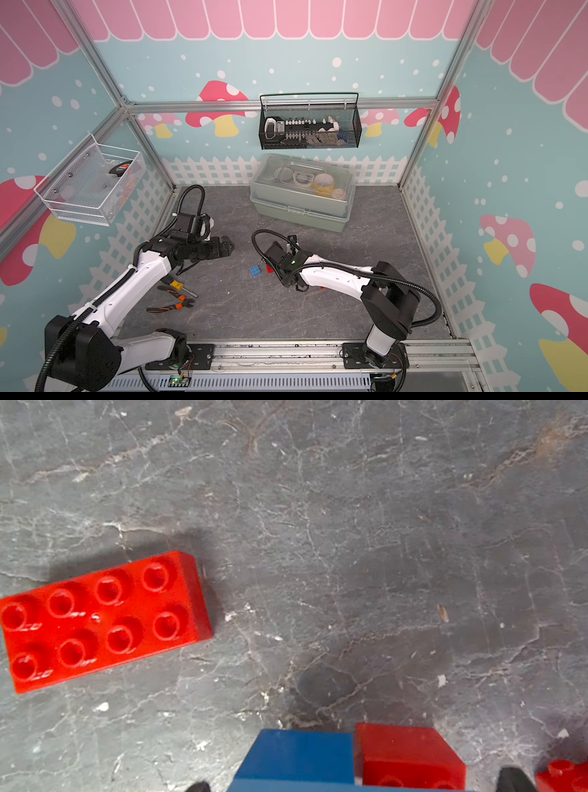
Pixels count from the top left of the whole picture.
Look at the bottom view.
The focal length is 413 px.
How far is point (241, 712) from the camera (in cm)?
16.2
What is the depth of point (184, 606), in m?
0.145
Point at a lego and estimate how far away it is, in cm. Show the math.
Location: (102, 620)
Opposite edges: (91, 573), (116, 665)
Apparent size = √((116 − 91)² + (665 − 573)²) = 95 px
Real size ≈ 3.1 cm
Distance from the camera = focal length × real size / apparent size = 413 × 3.1 / 95 = 13.5 cm
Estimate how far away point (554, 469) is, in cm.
17.3
